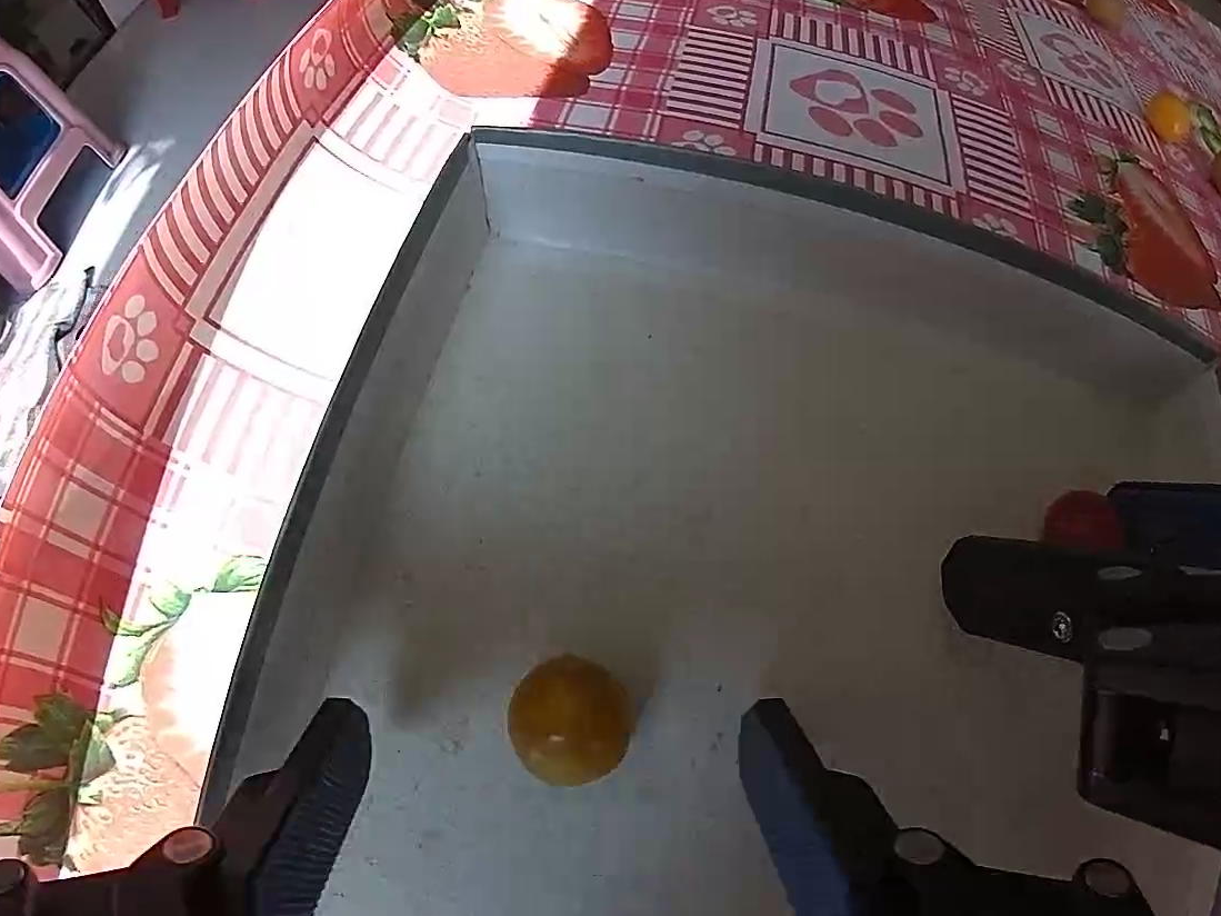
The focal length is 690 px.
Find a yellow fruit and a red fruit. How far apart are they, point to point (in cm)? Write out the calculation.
Yellow fruit: pixel (572, 720), depth ~ 11.5 cm
Red fruit: pixel (1083, 520), depth ~ 12.0 cm
Difference across the image ~ 12.0 cm
Depth difference = 12.0 - 11.5 = 0.5 cm
Straight-line distance = sqrt(difference across the image**2 + depth difference**2) = sqrt(12.0**2 + 0.5**2) = 12.0 cm
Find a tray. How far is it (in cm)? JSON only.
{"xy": [826, 440], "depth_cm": 14.7}
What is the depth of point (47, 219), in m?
0.940
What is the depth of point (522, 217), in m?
0.165
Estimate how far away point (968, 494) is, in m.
0.140
